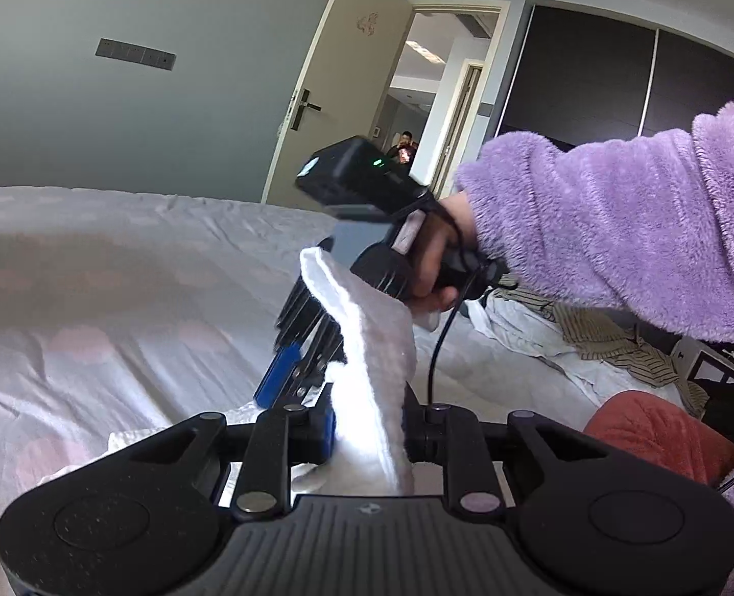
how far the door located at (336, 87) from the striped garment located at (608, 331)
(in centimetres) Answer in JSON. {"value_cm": 210}
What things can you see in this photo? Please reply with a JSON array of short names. ["bed", "white cloth", "black handheld gripper device", "hand", "fluffy purple sleeve", "striped fabric", "red fabric", "open door", "wall socket panel", "dark cabinet panels", "person in the background", "black gripper at the bottom edge"]
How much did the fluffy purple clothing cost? I can't tell what it cost from a photo.
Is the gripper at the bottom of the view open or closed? It looks open.
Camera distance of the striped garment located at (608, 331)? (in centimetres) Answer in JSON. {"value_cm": 70}
